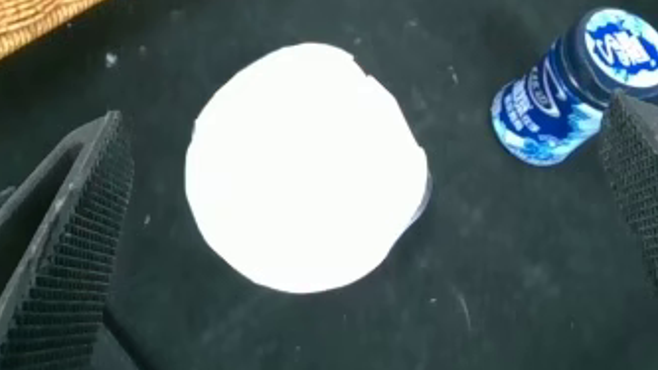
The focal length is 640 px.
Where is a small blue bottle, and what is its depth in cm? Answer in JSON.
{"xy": [609, 56], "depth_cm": 26.9}
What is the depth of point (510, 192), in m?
0.32
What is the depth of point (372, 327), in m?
0.28
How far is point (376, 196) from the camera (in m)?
0.28
